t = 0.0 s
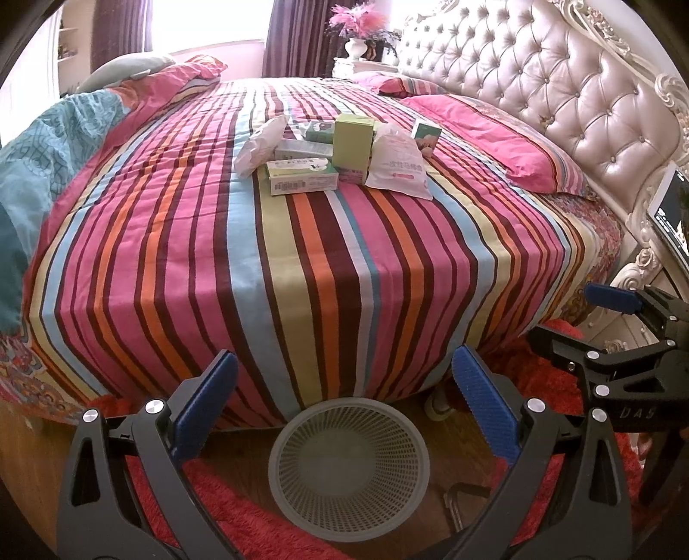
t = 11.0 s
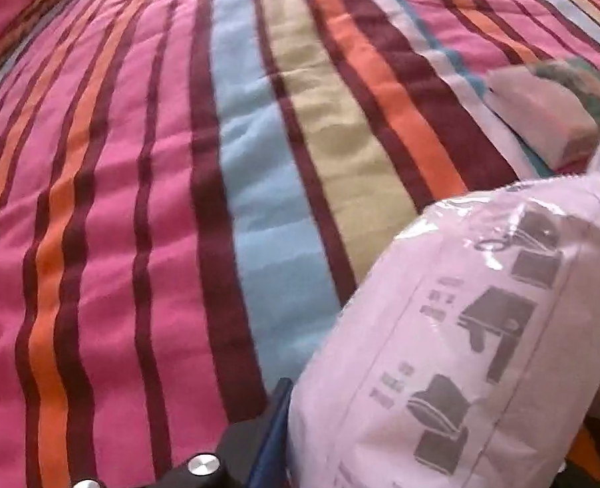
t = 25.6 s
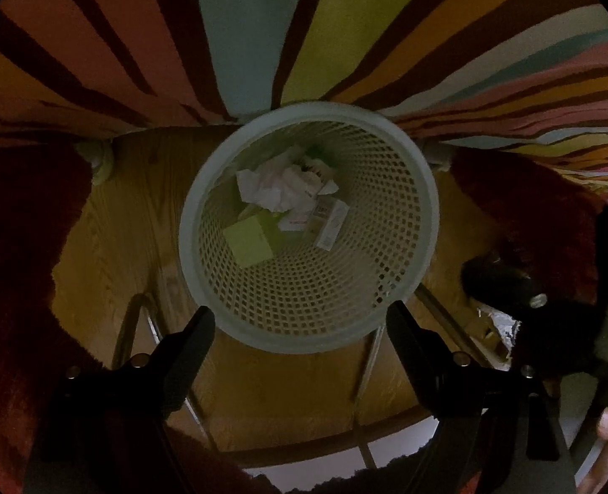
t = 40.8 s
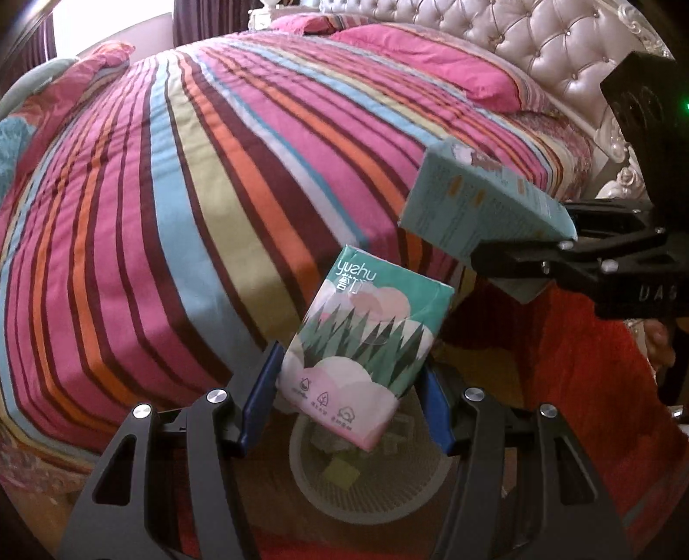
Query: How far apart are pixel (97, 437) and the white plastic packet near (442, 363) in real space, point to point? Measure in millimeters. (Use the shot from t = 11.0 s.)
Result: Estimated: 117 mm.
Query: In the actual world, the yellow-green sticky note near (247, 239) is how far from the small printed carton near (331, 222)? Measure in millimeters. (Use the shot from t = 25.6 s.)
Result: Straight line: 133 mm.
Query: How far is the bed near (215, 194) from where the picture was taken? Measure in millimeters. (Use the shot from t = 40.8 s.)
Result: Approximately 184 mm.
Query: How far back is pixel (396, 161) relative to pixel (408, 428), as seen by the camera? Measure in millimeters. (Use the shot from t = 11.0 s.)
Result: Close to 101 mm.
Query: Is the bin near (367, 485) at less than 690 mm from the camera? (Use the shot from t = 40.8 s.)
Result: Yep
